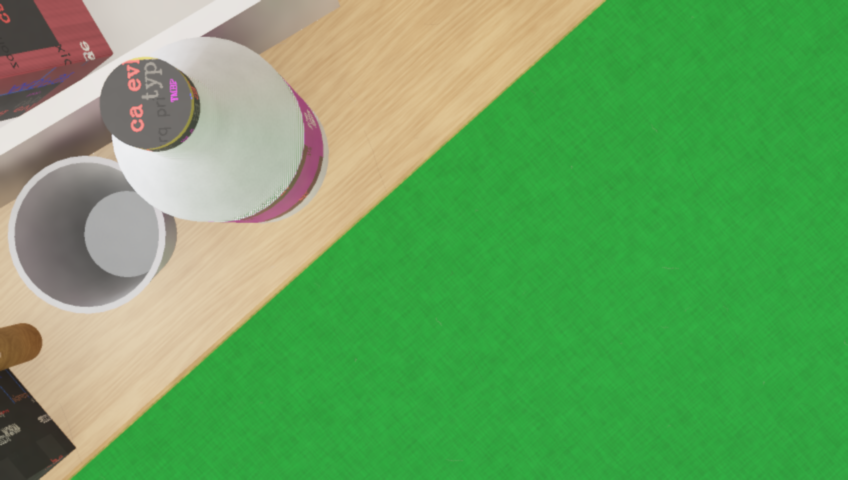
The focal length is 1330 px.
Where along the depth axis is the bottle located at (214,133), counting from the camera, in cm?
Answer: The camera sees the bottle located at (214,133) at a depth of 48.3cm.
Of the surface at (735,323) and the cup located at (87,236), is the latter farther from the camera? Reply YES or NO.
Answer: NO
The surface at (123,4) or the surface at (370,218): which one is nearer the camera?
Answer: Of the surface at (123,4) and the surface at (370,218), the shallower in depth is the surface at (123,4).
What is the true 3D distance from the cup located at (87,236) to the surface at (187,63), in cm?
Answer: The cup located at (87,236) and the surface at (187,63) are 24.6cm apart.
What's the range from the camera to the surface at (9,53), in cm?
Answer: The photo places the surface at (9,53) at a depth of 63.6cm.
